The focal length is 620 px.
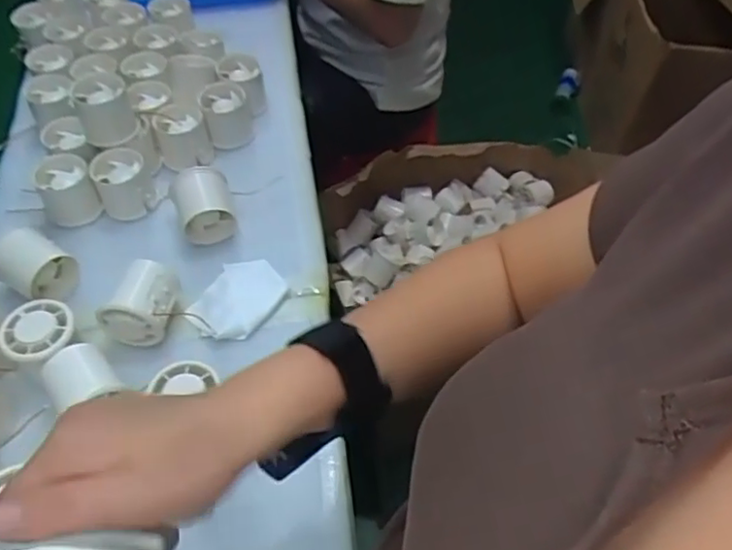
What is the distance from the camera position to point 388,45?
98.9 cm

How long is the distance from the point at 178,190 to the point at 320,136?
21.36 inches

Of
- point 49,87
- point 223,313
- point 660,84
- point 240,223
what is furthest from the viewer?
point 660,84

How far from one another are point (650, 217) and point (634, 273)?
21 mm

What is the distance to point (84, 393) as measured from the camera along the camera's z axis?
48.9 centimetres

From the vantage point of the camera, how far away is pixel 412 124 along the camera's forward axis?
1.174 m

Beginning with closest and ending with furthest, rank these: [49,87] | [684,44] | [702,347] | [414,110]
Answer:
[702,347] → [49,87] → [414,110] → [684,44]

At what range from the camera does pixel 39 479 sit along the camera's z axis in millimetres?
231

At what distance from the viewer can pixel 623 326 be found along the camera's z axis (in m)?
0.196

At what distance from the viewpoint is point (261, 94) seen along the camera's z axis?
2.405ft

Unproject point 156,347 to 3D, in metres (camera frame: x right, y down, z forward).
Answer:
(-0.183, 0.063, 0.547)

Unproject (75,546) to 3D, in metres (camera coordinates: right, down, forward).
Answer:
(-0.106, 0.099, 0.227)

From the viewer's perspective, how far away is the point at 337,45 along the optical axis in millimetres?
1050

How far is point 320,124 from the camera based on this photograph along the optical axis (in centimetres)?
108.9

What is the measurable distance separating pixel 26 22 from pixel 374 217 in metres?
0.639

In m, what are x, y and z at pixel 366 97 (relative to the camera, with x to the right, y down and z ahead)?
(0.001, -0.301, 1.060)

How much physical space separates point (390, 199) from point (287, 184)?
1.770 feet

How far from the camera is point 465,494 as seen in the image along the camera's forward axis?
210mm

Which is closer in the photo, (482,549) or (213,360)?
(482,549)

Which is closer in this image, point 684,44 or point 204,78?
point 204,78

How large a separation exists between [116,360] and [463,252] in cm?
33.1

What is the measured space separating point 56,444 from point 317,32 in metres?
0.963

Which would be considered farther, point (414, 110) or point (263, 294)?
point (414, 110)
